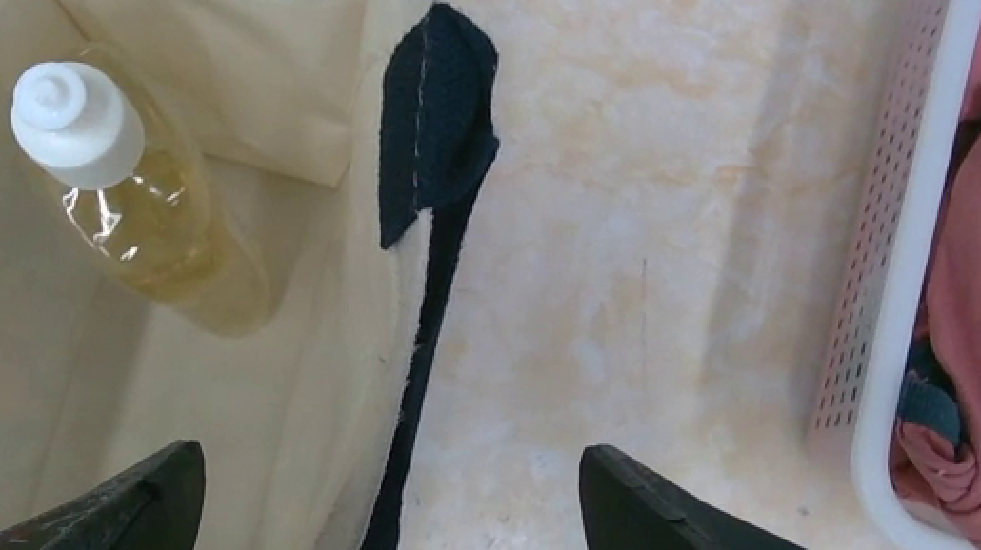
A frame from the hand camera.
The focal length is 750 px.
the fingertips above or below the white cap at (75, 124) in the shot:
below
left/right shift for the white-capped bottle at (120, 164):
left 8cm
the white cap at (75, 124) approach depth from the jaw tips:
9cm
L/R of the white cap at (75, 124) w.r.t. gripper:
left
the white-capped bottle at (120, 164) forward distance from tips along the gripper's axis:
10cm
